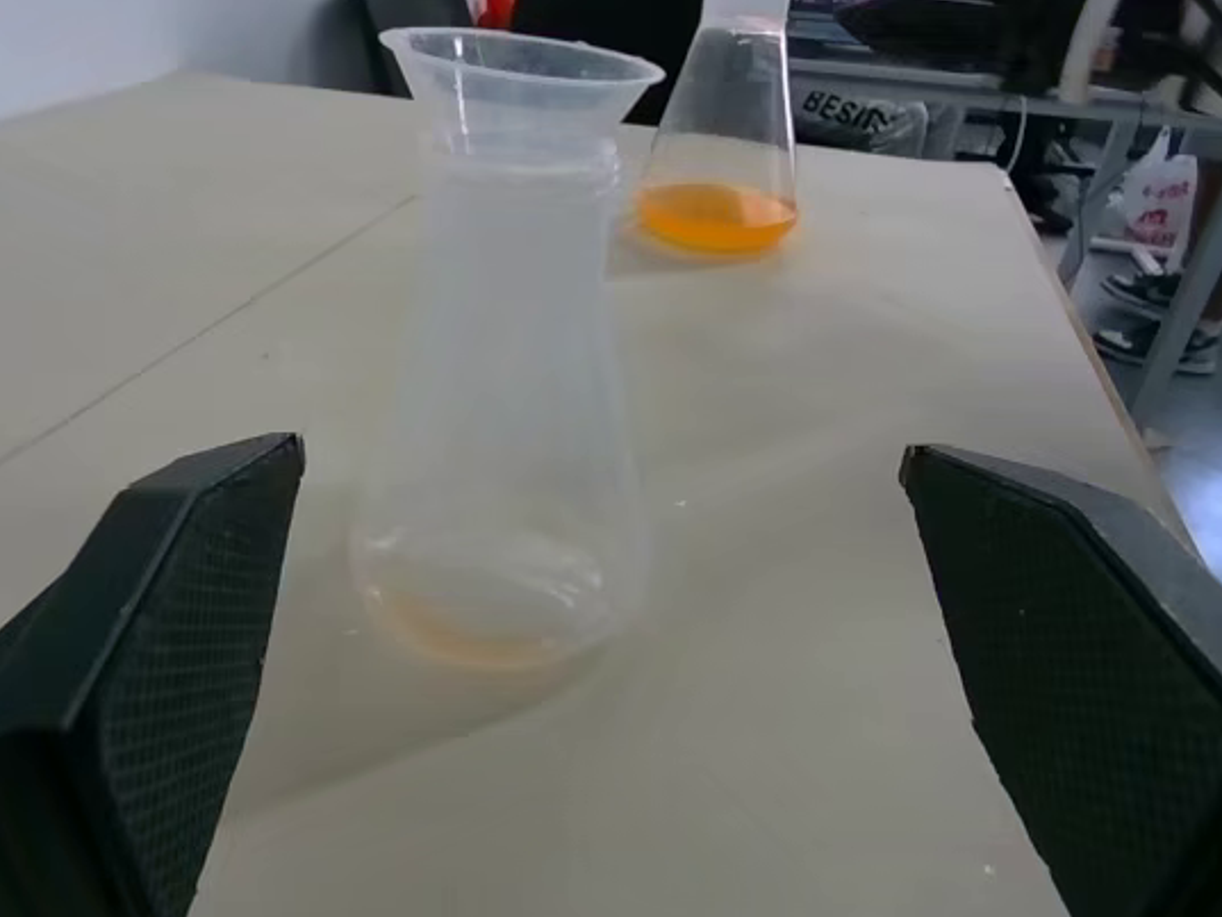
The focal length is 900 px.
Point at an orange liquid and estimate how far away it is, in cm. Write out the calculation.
Position in the image: (706, 217)
Opposite edges: (640, 219), (795, 219)
Apparent size = 795 - 640 = 155 px
Physical size ≈ 8.7 cm
Depth = focal length · physical size / apparent size = 900 · 8.7 / 155 = 50.5 cm
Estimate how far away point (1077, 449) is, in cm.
36.4
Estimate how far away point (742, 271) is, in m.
0.510
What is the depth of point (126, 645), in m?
0.061
